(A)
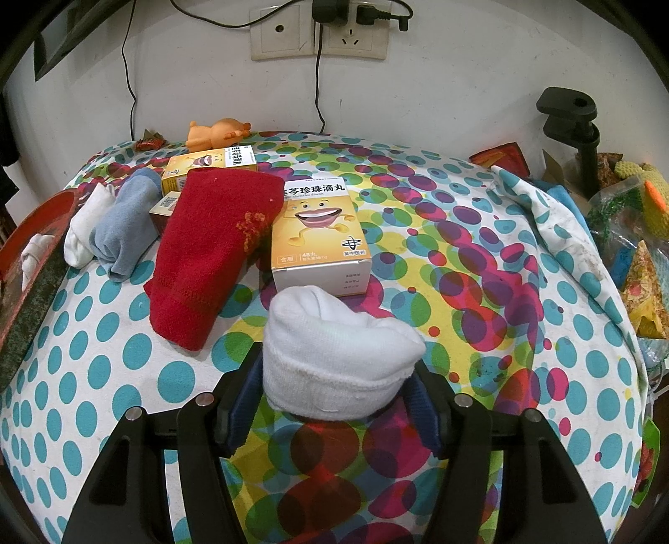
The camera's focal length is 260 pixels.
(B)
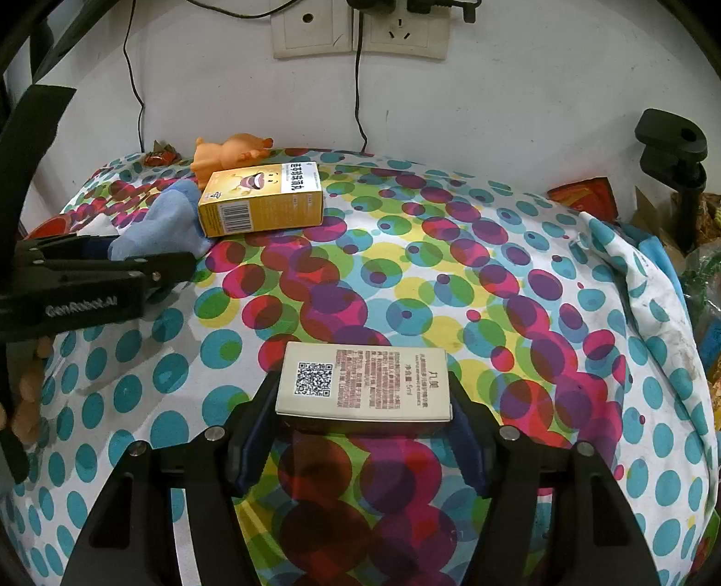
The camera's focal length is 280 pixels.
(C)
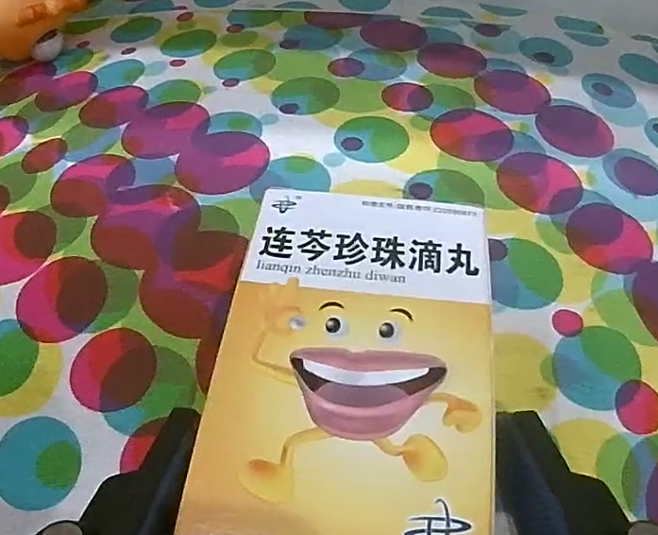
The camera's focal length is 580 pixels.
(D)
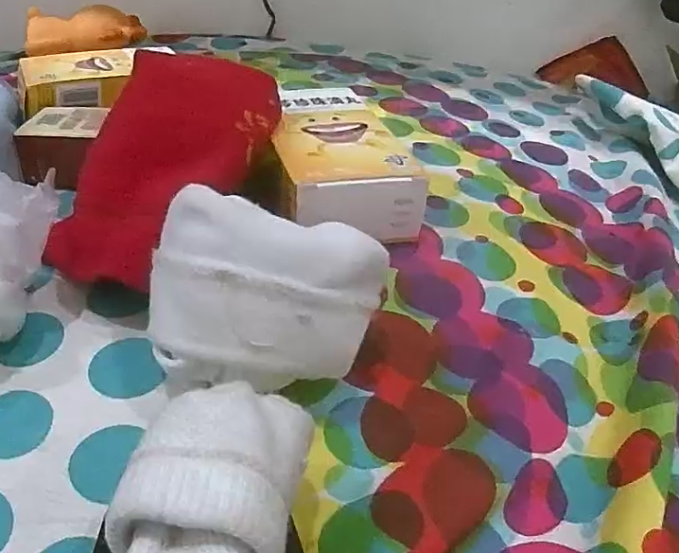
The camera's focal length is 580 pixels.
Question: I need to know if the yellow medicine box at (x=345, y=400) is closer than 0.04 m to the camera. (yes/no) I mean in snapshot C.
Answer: No

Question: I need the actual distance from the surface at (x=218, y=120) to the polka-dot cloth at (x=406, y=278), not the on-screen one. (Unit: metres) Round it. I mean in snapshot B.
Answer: About 0.32 m, straight-line.

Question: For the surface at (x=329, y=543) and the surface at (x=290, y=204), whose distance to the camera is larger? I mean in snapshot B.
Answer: The surface at (x=290, y=204) is further away.

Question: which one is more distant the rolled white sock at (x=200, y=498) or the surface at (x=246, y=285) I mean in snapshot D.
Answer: I think the surface at (x=246, y=285).

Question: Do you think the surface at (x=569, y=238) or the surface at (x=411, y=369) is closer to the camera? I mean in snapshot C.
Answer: The surface at (x=411, y=369), by the look of it.

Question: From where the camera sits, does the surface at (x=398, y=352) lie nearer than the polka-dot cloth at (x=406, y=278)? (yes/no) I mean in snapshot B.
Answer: Yes

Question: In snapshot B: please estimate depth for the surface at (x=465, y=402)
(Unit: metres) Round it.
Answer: Roughly 0.09 m from the viewpoint.

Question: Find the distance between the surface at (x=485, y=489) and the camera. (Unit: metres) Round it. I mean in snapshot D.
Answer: Close to 0.13 m.

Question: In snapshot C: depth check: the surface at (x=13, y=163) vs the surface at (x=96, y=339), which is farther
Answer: The surface at (x=13, y=163), by depth.

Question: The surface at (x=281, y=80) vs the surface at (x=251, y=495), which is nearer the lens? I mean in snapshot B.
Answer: It looks like the surface at (x=251, y=495) is nearer.

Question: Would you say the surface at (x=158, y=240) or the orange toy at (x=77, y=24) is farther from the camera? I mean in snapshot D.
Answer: Probably the orange toy at (x=77, y=24).

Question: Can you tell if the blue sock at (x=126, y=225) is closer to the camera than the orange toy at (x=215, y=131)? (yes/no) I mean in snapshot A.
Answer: Yes

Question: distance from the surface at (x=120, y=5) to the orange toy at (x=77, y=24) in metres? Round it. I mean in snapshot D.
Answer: Looks like 0.08 m.

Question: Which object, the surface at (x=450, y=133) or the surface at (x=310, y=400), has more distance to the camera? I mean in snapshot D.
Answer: I think the surface at (x=450, y=133).

